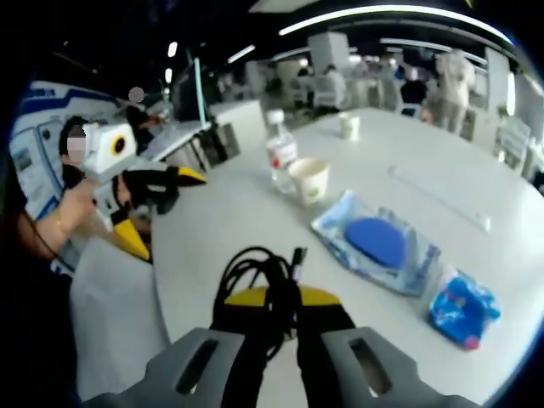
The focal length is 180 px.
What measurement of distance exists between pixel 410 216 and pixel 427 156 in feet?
0.97

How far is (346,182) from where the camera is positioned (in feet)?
1.27

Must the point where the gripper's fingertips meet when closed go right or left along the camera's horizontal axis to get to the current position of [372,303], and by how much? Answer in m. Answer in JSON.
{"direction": "right", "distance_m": 0.112}

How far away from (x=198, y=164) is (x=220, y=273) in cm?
158.3

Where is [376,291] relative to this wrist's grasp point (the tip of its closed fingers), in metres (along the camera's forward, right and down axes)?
(0.075, 0.120, 0.060)

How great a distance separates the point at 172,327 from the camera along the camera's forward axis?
209 mm

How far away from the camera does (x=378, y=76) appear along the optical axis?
237.8 cm

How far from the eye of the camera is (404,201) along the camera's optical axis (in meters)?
0.31

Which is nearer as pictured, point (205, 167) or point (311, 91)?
point (205, 167)

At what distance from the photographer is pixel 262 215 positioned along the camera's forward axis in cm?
36.4

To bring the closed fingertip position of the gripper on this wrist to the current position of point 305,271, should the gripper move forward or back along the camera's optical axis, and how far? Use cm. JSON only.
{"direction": "forward", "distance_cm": 12.7}

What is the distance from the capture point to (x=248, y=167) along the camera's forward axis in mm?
535

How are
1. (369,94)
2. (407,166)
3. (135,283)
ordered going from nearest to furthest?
(135,283)
(407,166)
(369,94)

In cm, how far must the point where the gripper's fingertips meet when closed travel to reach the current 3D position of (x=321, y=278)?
13.2

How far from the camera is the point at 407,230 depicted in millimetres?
244

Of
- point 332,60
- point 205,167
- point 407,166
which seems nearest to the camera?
point 407,166

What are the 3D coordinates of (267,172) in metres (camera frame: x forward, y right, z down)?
(0.492, -0.034, -0.098)

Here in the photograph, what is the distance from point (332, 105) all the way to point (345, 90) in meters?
0.39

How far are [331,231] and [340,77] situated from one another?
9.890ft

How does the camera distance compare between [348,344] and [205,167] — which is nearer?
[348,344]

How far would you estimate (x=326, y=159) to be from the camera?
18.88 inches

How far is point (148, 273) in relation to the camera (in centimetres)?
29.6

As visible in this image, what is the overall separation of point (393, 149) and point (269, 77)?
502.1cm

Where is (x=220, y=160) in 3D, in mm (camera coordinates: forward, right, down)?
(793, -276, -222)

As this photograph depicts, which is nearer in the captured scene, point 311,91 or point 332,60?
point 311,91

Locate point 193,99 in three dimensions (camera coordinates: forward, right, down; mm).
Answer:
(483, -294, -371)

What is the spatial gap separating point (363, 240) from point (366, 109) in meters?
0.92
